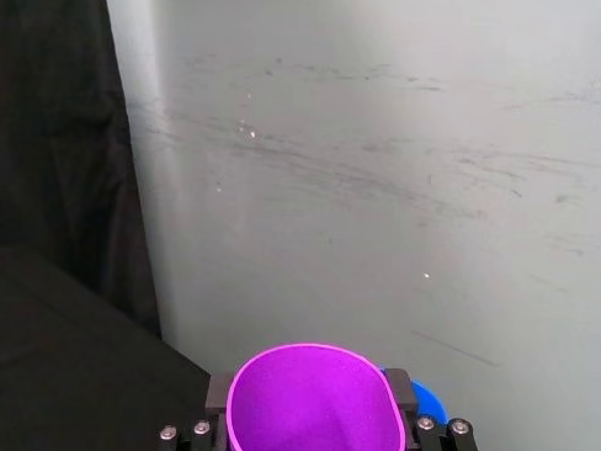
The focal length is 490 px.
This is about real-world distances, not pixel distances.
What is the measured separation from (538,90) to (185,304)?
81.7 cm

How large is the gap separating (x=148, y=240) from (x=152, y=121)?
11.13 inches

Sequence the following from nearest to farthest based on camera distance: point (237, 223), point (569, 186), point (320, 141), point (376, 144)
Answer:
1. point (569, 186)
2. point (376, 144)
3. point (320, 141)
4. point (237, 223)

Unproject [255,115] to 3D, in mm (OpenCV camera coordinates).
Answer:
(-72, -175, 772)

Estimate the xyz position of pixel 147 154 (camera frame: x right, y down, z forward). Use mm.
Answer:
(-321, -148, 999)

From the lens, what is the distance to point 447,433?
0.464ft

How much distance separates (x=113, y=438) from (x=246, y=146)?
0.51 meters

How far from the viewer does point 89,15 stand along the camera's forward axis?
77.5 cm

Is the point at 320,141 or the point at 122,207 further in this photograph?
the point at 122,207

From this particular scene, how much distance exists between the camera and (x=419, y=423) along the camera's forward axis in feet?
0.47

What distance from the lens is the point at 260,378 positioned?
0.16 metres

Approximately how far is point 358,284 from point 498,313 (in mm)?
201

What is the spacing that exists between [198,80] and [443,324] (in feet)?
1.84

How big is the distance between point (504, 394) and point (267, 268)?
0.41 metres

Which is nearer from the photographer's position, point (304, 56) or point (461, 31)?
point (461, 31)

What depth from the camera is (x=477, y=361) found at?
64.1 cm

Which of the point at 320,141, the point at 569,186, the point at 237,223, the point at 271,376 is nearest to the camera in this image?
the point at 271,376

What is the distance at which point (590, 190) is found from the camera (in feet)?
1.66

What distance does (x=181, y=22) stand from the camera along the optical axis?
0.82m

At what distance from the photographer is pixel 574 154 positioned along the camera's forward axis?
1.655 feet

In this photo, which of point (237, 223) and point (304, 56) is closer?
point (304, 56)

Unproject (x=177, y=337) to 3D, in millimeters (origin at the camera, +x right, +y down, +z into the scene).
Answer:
(-293, 266, 1139)

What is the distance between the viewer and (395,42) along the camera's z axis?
0.59 meters
